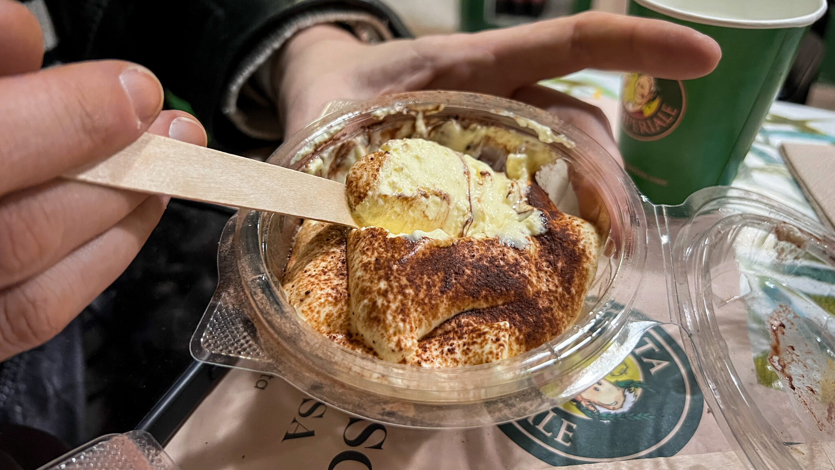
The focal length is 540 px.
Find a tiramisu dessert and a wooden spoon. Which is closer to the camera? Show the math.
Tiramisu dessert: pixel (442, 249), depth ≈ 16.1 cm
Wooden spoon: pixel (219, 179), depth ≈ 13.3 cm
Comparison: 13.3 < 16.1
Answer: wooden spoon
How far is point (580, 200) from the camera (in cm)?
19.2
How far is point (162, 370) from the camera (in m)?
0.18
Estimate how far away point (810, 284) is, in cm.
17.7
